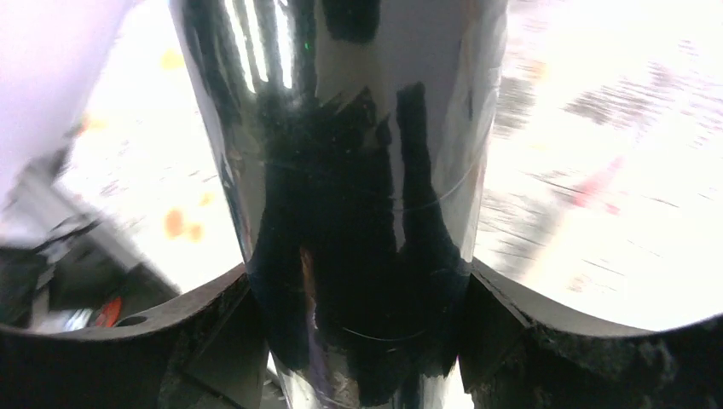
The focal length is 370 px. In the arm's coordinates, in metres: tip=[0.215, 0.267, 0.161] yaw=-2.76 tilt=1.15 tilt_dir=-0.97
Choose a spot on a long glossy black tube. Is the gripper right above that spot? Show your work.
Long glossy black tube: pixel (358, 214)
Where the gripper would land: (450, 272)
Error right in the picture ≈ 0.037 m (as if seen from straight overhead; perspective puts the point's pixel left of the landing spot)
Error up in the picture ≈ -0.002 m
Picture right, in the arm's axes = (cos(yaw), sin(yaw)) = (cos(-2.76), sin(-2.76)) = (-0.928, -0.372)
Picture up, in the arm's axes = (-sin(yaw), cos(yaw)) = (0.372, -0.928)
Move = error right × picture right + error up × picture up = 0.037 × (-0.928, -0.372) + (-0.002) × (0.372, -0.928) = (-0.035, -0.012) m
Goal = tip + move = (0.215, 0.267) + (-0.035, -0.012) = (0.180, 0.255) m
Length of the move = √((-0.035)² + (-0.012)²) = 0.037 m
Lined up (within 0.02 m)? 0.037 ≥ 0.02, so no
